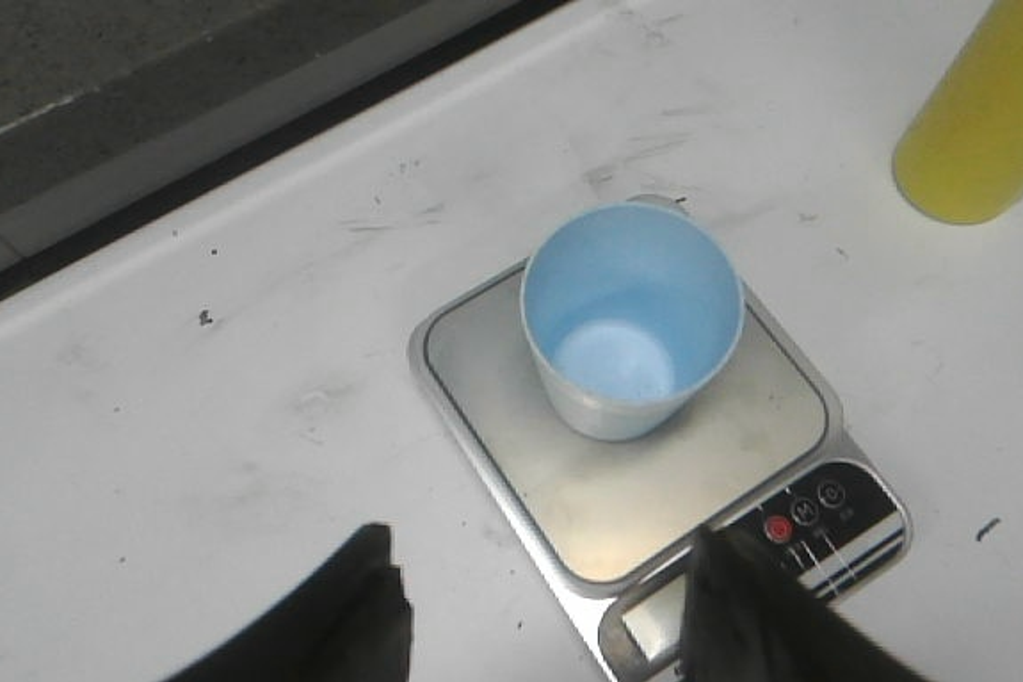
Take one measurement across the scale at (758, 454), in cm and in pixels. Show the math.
Actual size ≈ 14.3 cm
Edges: (521, 536), (802, 355)
Size in pixels = √((802 - 521)² + (536 - 355)²) = 334 px
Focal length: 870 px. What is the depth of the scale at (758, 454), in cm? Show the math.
Depth = focal length × actual size / size in pixels = 870 × 14.3 / 334 = 37.2 cm
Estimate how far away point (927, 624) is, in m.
0.38
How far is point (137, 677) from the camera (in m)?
0.36
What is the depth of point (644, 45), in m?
0.48
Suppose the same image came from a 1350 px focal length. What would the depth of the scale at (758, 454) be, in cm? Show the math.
Depth = focal length × actual size / size in pixels = 1350 × 14.3 / 334 = 57.8 cm
